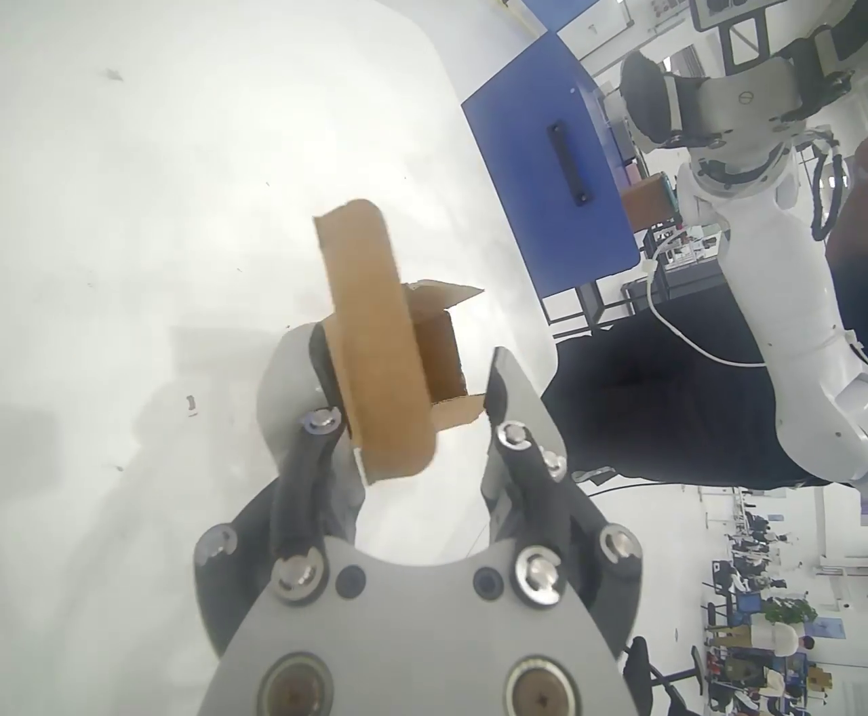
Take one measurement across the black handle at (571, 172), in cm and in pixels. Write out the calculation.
Actual size ≈ 14.0 cm
Edge pixels: (554, 123), (583, 204)
Apparent size = sqrt((583 - 554)^2 + (204 - 123)^2) = 86 px
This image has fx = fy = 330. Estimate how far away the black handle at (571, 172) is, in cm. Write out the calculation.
Depth = focal length * actual size / apparent size = 330 * 14.0 / 86 = 53.7 cm
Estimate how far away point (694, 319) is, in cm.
59.5
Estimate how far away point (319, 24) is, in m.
0.314
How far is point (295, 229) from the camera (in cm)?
25.0
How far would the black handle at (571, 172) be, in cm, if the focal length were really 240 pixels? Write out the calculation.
Depth = focal length * actual size / apparent size = 240 * 14.0 / 86 = 39.1 cm
